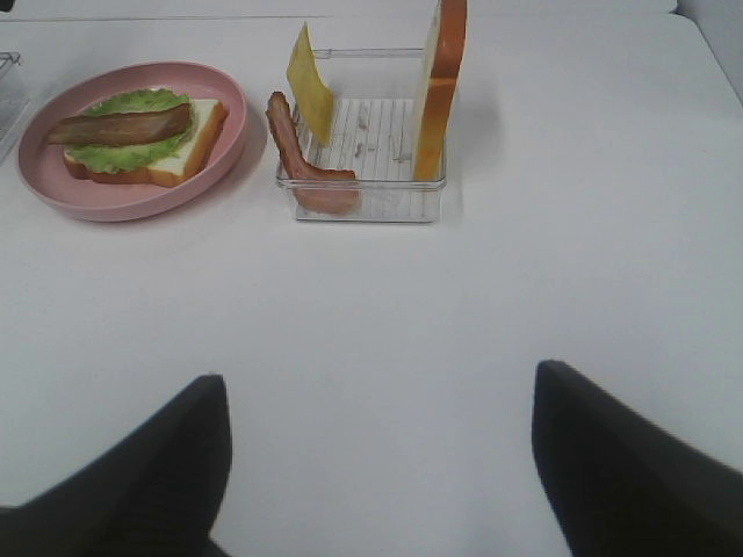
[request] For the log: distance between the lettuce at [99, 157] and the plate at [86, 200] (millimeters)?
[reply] roughly 39mm
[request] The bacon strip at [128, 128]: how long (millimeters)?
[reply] roughly 126mm
